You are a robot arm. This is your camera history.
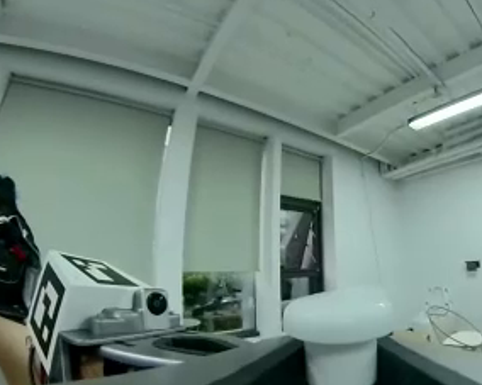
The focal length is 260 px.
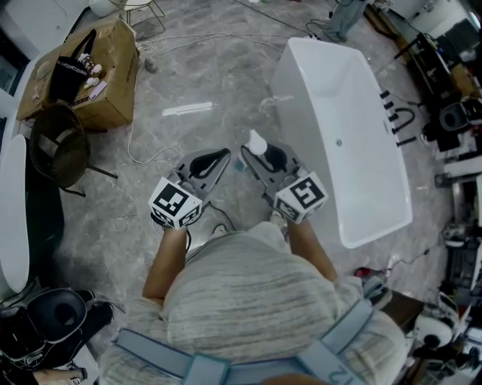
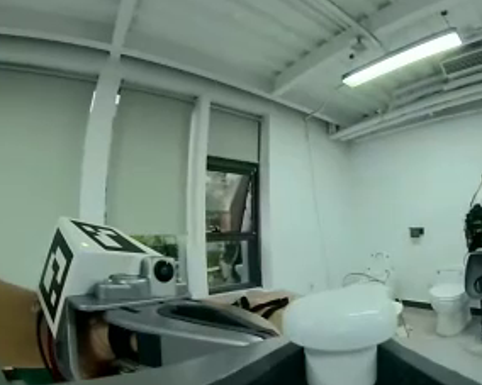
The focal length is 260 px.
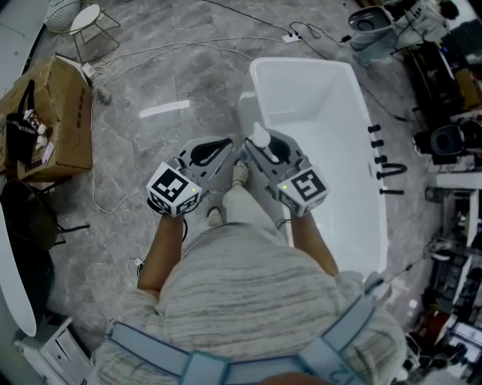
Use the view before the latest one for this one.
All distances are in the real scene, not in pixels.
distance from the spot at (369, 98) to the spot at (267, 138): 4.6 feet
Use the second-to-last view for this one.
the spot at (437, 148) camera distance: 7.8 feet
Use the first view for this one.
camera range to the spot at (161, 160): 7.7 feet
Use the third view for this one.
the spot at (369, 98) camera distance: 9.5 feet
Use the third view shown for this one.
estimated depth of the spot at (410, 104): 7.7 feet
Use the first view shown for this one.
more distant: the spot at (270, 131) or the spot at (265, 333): the spot at (270, 131)
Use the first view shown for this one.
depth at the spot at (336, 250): 8.7 feet
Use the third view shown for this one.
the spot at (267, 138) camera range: 9.9 feet
